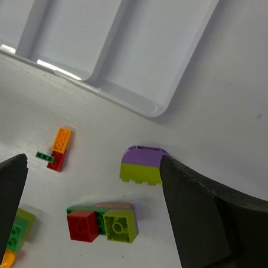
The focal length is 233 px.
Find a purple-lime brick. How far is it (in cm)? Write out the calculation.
Pixel: (143, 161)
Edge pixels: (141, 183), (146, 146)
Apparent size = sqrt((146 - 141)^2 + (183 - 146)^2) = 37 px
Physical size ≈ 4.4 cm
Distance = focal length * physical size / apparent size = 233 * 4.4 / 37 = 27.7 cm
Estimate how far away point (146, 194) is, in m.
0.308
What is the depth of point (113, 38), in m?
0.298
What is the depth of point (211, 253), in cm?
7.9
